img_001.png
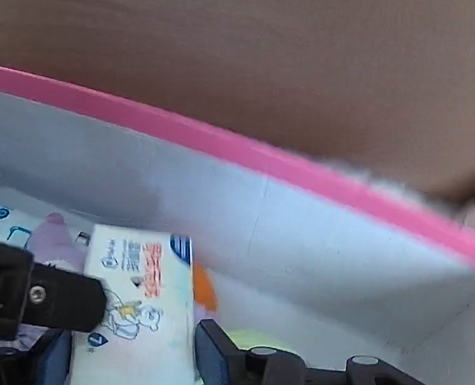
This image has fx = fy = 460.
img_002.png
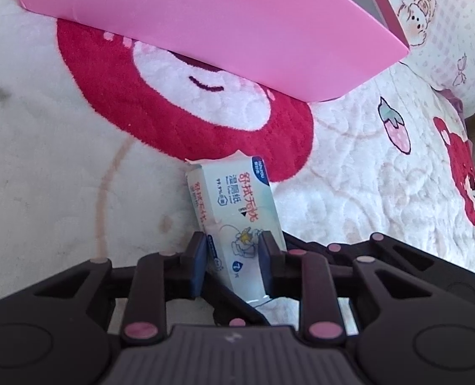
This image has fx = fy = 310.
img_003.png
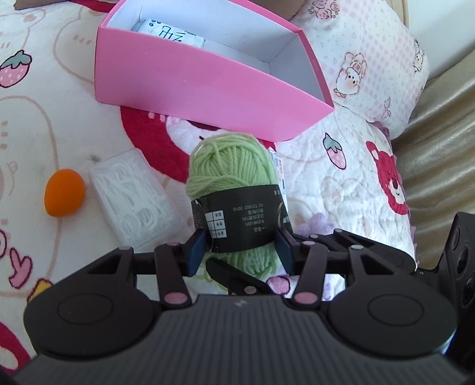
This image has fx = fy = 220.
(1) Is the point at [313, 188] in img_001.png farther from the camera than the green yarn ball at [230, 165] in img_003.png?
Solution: Yep.
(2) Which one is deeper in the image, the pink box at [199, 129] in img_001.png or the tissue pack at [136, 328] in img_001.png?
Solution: The pink box.
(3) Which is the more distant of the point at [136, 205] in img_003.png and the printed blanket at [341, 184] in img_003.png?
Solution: The printed blanket at [341, 184] in img_003.png.
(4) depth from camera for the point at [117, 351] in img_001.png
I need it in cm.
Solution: 14.5cm.
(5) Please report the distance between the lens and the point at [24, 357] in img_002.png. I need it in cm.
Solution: 4.7cm.
